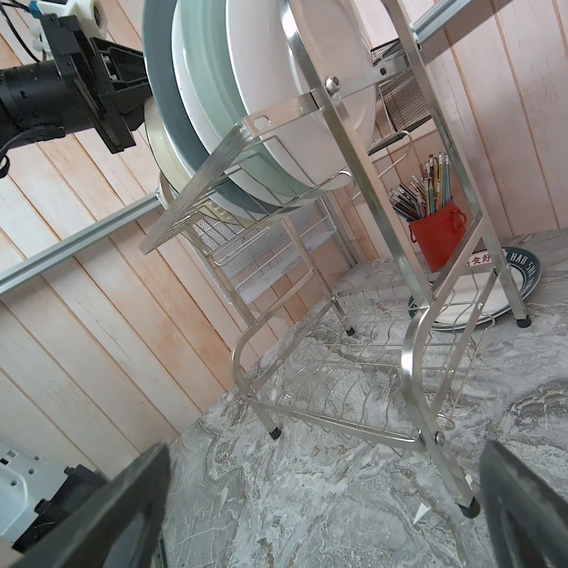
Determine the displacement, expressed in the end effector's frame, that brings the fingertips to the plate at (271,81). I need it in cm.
3.3 centimetres left, then 10.3 centimetres up, then 19.4 centimetres forward.
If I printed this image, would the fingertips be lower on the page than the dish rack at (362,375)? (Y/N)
Y.
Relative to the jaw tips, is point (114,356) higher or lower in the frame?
Higher.
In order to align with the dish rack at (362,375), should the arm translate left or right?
Right.
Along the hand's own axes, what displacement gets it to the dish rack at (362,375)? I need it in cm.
6.6 centimetres right, then 26.7 centimetres down, then 32.2 centimetres forward.
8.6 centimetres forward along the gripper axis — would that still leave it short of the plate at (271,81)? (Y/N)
Y.
